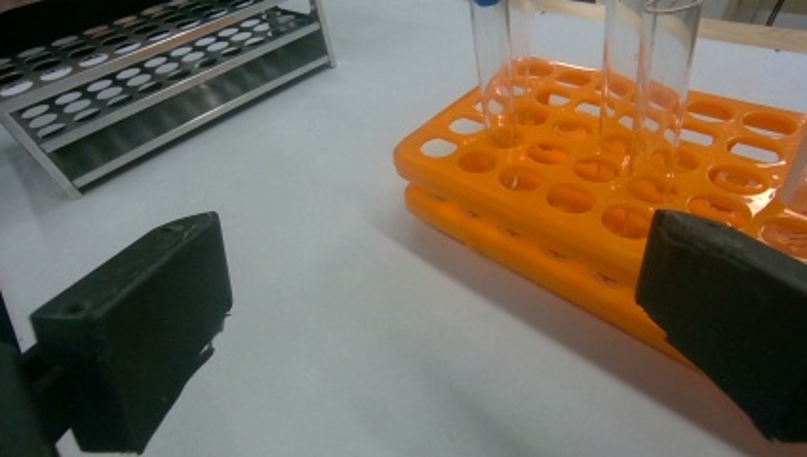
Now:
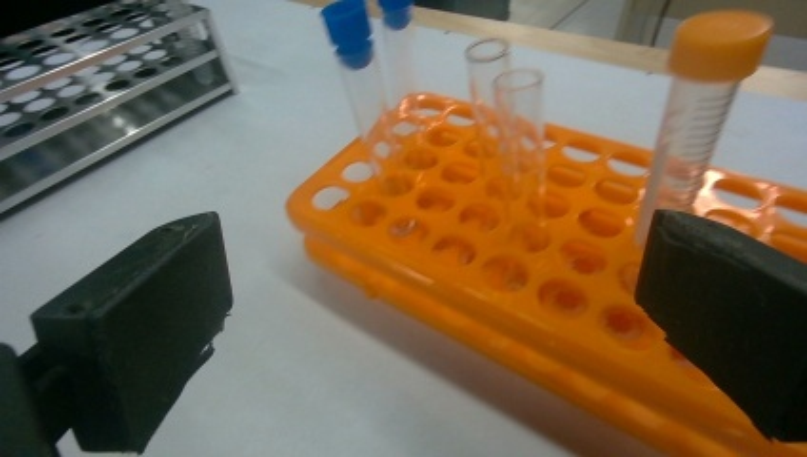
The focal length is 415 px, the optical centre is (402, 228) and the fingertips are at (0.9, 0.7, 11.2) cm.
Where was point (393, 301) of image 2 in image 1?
[495, 253]
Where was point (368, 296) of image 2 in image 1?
[469, 247]
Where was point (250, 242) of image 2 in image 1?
[346, 197]
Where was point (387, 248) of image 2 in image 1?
[497, 196]
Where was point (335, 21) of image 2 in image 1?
out of view
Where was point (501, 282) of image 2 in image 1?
[620, 234]
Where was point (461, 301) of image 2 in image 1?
[573, 253]
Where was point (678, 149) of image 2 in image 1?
out of view
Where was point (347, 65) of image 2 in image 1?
[476, 3]
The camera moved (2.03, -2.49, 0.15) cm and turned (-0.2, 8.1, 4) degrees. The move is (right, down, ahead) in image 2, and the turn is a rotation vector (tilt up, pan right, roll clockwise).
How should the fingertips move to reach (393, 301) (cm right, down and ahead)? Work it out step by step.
In image 1: (495, 253)
Lens distortion: small
With the camera's turn undone = (495, 253) rotated by (0.2, -8.1, -4) degrees = (436, 247)
Disparity in y = 247 − 301 = -54 px
Pixels from centre = 247 − 228 = 19 px
Depth = (focal length × move down − pixels from centre × move ahead) ÷ disparity = (415 × (-2.49) − 19 × 0.15) ÷ (-54) = (-1033.35 − 2.85) ÷ (-54) = -1036.2 ÷ (-54) = 19.2 cm
Right of the camera = (x − centre x) × depth ÷ focal length = (393 − 402) × 19.2 ÷ 415 = -0.4 cm
Down from the camera = (y − centre y) × depth ÷ focal length = (301 − 228) × 19.2 ÷ 415 = 3.4 cm
From the fingertips = (right, down, depth) − fingertips = (-0.4, 3.4, 19.2) − (0.9, 0.7, 11.2) = (-1.3, 2.7, 8.0) cm
Between the fingers? no
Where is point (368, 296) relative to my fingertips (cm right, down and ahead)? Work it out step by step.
In image 1: (469, 247)
Lens distortion: small
With the camera's turn undone = (469, 247) rotated by (0.2, -8.1, -4) degrees = (411, 243)
Disparity in y = 243 − 296 = -53 px
Pixels from centre = 243 − 228 = 15 px
Depth = (focal length × move down − pixels from centre × move ahead) ÷ disparity = (415 × (-2.49) − 15 × 0.15) ÷ (-53) = (-1033.35 − 2.25) ÷ (-53) = -1035.6 ÷ (-53) = 19.5 cm
Right of the camera = (x − centre x) × depth ÷ focal length = (368 − 402) × 19.5 ÷ 415 = -1.6 cm
Down from the camera = (y − centre y) × depth ÷ focal length = (296 − 228) × 19.5 ÷ 415 = 3.2 cm
From the fingertips = (right, down, depth) − fingertips = (-1.6, 3.2, 19.5) − (0.9, 0.7, 11.2) = (-2.5, 2.5, 8.3) cm
Between the fingers? no
